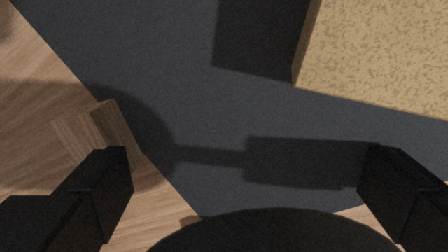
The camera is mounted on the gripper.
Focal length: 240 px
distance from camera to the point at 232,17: 101 mm
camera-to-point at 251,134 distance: 124 mm
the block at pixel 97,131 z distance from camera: 121 mm
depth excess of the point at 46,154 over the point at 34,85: 26 mm
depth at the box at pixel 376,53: 70 mm
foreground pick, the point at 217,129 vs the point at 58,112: the point at 217,129
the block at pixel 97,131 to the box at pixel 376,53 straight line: 121 mm
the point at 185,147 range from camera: 138 mm
